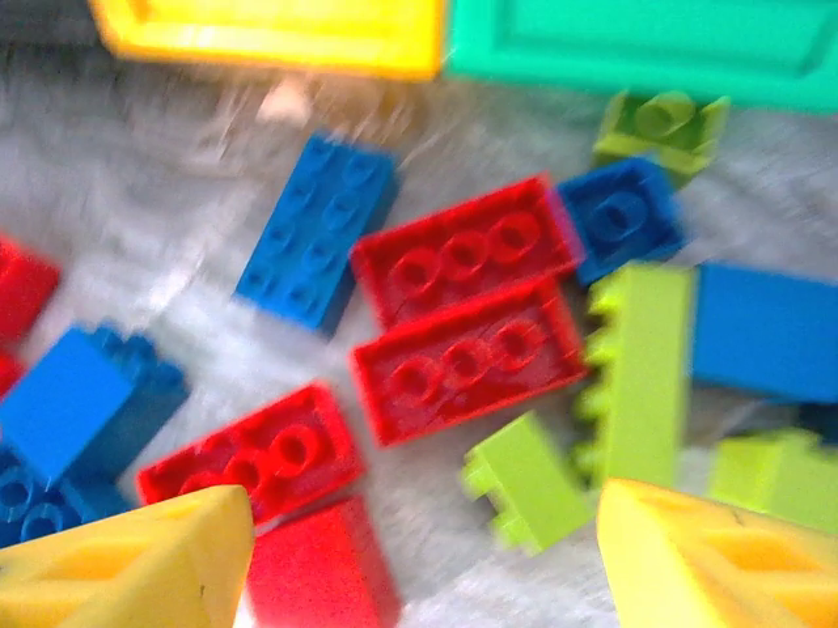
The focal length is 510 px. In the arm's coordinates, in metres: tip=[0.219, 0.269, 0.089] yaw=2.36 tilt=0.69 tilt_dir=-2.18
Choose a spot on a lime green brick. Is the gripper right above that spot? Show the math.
Lime green brick: pixel (513, 467)
Going straight down, the gripper lands at: (459, 476)
Error right in the image ~ 0.017 m
Error up in the image ~ 0.004 m
Image right, in the arm's axes = (cos(yaw), sin(yaw)) = (cos(2.36), sin(2.36)) = (-0.710, 0.704)
Image up, in the arm's axes = (-sin(yaw), cos(yaw)) = (-0.704, -0.710)
Move = error right * image right + error up * image up = 0.017 * (-0.710, 0.704) + 0.004 * (-0.704, -0.710) = (-0.015, 0.009) m
Goal = tip + move = (0.219, 0.269) + (-0.015, 0.009) = (0.204, 0.278) m
Distance to move = sqrt((-0.015)**2 + 0.009**2) = 0.017 m
Lined up (within 0.02 m)? 0.017 < 0.02, so yes
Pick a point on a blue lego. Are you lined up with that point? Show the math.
Blue lego: pixel (342, 189)
Going straight down, the gripper lands at: (459, 476)
Error right in the image ~ -0.034 m
Error up in the image ~ 0.094 m
Image right, in the arm's axes = (cos(yaw), sin(yaw)) = (cos(2.36), sin(2.36)) = (-0.710, 0.704)
Image up, in the arm's axes = (-sin(yaw), cos(yaw)) = (-0.704, -0.710)
Move = error right * image right + error up * image up = -0.034 * (-0.710, 0.704) + 0.094 * (-0.704, -0.710) = (-0.042, -0.091) m
Goal = tip + move = (0.219, 0.269) + (-0.042, -0.091) = (0.177, 0.178) m
Distance to move = sqrt((-0.042)**2 + (-0.091)**2) = 0.100 m
Lined up (within 0.02 m)? 0.100 >= 0.02, so no
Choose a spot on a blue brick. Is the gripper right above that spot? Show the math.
Blue brick: pixel (88, 406)
Going straight down, the gripper lands at: (459, 476)
Error right in the image ~ -0.110 m
Error up in the image ~ 0.024 m
Image right, in the arm's axes = (cos(yaw), sin(yaw)) = (cos(2.36), sin(2.36)) = (-0.710, 0.704)
Image up, in the arm's axes = (-sin(yaw), cos(yaw)) = (-0.704, -0.710)
Move = error right * image right + error up * image up = -0.110 * (-0.710, 0.704) + 0.024 * (-0.704, -0.710) = (0.061, -0.094) m
Goal = tip + move = (0.219, 0.269) + (0.061, -0.094) = (0.280, 0.175) m
Distance to move = sqrt(0.061**2 + (-0.094)**2) = 0.112 m
Lined up (within 0.02 m)? 0.112 >= 0.02, so no
